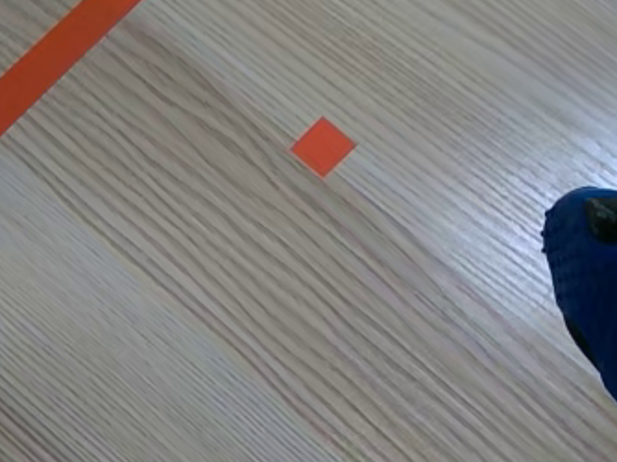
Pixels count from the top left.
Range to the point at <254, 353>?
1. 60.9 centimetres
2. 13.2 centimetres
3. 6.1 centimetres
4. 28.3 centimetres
4

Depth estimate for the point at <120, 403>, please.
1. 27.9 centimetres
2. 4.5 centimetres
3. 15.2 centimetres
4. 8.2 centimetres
1

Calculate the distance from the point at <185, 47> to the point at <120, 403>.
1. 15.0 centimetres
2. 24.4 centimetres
1

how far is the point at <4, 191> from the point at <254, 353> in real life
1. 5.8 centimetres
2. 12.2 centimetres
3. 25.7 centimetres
2

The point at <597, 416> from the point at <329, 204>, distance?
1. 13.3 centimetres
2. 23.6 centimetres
1

